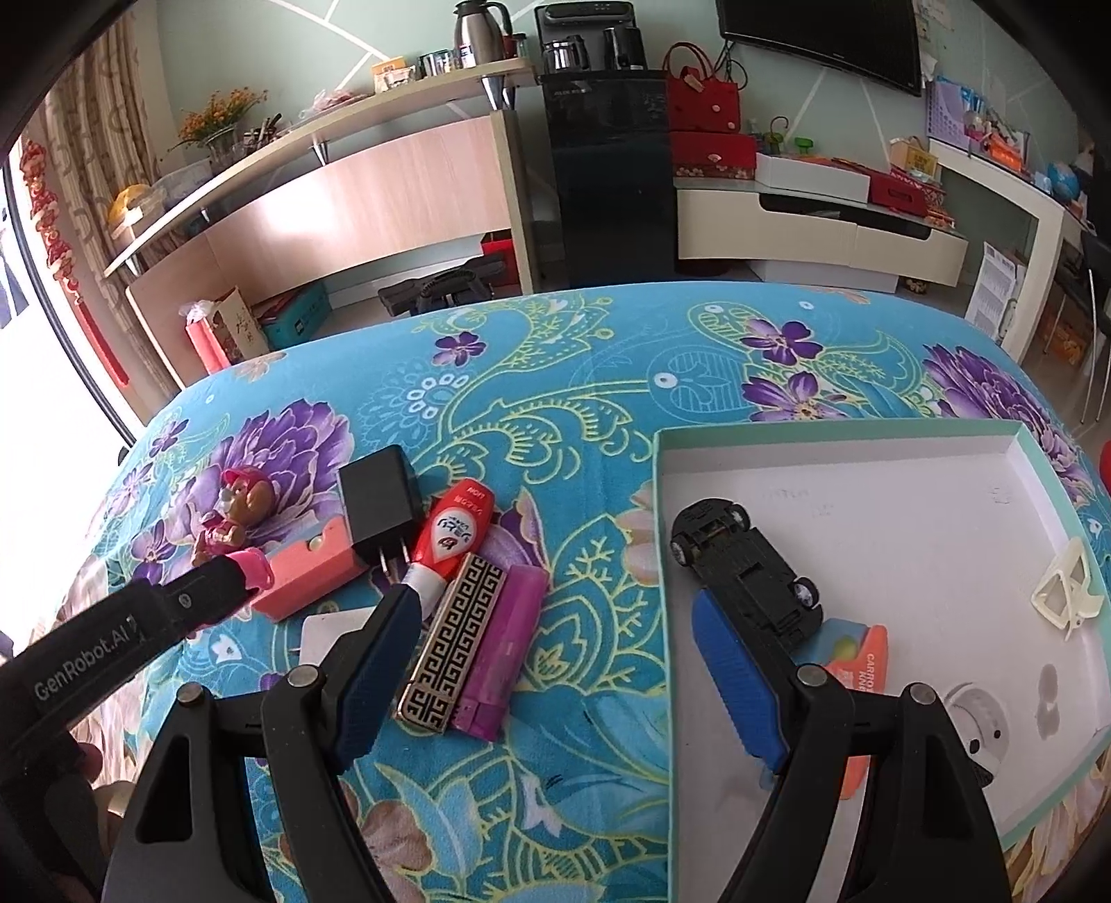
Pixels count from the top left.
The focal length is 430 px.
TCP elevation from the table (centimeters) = 5
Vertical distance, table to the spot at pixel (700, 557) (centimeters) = 2
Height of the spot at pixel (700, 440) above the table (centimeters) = 2
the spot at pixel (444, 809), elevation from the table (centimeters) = 0
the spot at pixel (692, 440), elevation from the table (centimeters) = 2
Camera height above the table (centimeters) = 17
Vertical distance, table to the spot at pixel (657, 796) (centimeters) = 0
